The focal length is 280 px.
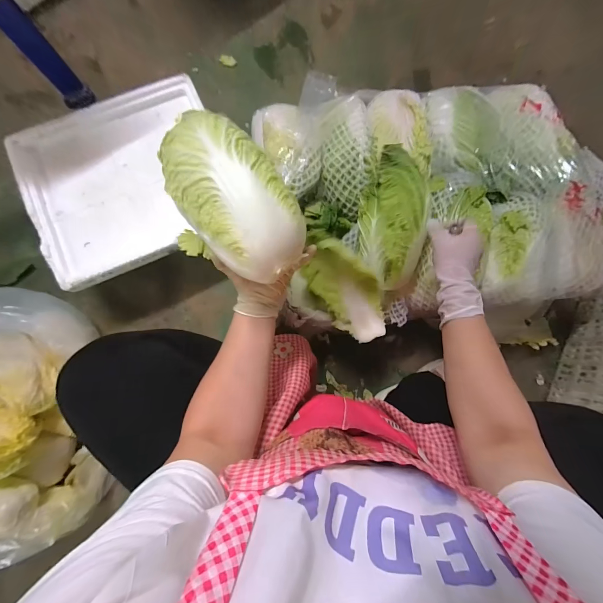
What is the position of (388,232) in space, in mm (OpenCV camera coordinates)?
(156, -124, 504)

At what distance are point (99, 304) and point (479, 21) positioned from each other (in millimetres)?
1395

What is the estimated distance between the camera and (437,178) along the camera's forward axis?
1.850 ft

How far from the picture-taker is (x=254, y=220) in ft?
1.02

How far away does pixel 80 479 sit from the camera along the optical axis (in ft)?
2.21

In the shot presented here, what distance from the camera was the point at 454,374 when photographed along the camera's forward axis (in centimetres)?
39.4

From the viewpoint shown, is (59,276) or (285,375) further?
(59,276)

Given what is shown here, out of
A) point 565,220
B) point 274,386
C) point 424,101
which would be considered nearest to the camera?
point 274,386

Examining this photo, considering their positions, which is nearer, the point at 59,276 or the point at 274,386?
the point at 274,386

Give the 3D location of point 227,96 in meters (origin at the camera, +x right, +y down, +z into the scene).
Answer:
(-0.227, -0.631, 0.868)

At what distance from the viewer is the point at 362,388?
29.86 inches

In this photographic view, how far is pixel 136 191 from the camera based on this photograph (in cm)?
68.3

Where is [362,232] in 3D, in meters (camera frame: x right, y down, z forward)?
(0.126, -0.143, 0.582)

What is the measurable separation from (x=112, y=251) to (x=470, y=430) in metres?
0.78

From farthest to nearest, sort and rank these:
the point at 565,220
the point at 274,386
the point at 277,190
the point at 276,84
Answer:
the point at 276,84 > the point at 565,220 > the point at 274,386 > the point at 277,190

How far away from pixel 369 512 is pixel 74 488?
775 millimetres

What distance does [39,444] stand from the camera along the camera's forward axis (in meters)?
0.60

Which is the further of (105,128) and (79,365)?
(105,128)

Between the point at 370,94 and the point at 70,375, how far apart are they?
758 mm

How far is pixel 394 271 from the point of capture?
54.4cm

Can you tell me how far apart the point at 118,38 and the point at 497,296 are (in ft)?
4.07

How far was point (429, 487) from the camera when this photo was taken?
0.25 metres

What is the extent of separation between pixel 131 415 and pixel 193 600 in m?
0.29
